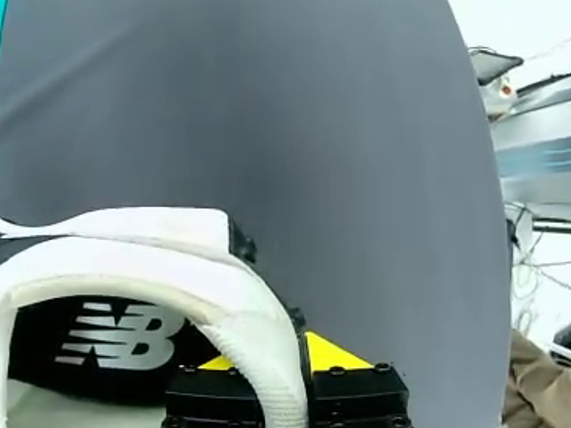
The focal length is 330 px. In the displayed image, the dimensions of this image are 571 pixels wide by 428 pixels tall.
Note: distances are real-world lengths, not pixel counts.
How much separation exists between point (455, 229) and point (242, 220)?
0.909 feet

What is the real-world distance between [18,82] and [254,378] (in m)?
0.435

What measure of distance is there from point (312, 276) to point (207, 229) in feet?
0.794

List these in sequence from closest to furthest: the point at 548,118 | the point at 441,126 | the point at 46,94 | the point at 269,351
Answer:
the point at 269,351 → the point at 46,94 → the point at 441,126 → the point at 548,118

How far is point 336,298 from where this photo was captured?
1.211 feet

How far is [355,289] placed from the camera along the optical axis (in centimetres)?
37.3

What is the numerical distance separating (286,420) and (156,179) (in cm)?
30.1

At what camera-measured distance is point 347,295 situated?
1.219ft

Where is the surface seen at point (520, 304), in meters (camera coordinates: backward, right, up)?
(-1.404, 1.254, -0.493)

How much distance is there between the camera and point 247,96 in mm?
342

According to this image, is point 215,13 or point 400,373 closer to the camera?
point 215,13

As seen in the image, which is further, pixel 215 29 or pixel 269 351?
pixel 215 29

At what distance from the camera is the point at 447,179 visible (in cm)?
39.5

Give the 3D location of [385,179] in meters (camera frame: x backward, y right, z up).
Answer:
(-0.376, 0.117, 0.040)

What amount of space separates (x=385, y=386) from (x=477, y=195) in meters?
0.416

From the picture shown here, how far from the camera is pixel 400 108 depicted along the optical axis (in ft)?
1.241

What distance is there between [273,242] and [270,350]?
0.893 ft

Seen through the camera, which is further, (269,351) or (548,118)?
(548,118)

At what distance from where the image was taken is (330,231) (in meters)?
0.365

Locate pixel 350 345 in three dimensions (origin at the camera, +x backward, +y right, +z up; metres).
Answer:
(-0.375, 0.079, -0.160)

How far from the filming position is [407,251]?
38.6cm

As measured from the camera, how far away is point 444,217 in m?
0.395

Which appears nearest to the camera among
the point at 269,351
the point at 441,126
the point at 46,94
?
the point at 269,351
